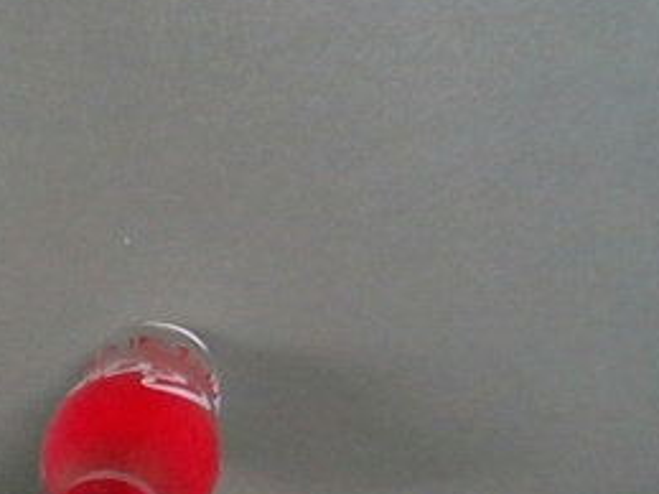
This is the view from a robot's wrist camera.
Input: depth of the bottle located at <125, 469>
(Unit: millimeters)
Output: Approx. 214 mm
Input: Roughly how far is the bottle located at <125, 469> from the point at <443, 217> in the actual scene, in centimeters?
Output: Approx. 20.2 cm
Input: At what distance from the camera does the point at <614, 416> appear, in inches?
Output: Approx. 15.7 in
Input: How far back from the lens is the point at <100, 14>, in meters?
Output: Approx. 0.363 m
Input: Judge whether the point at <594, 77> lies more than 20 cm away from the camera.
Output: Yes
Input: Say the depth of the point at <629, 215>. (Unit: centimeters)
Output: Approx. 39.6 cm
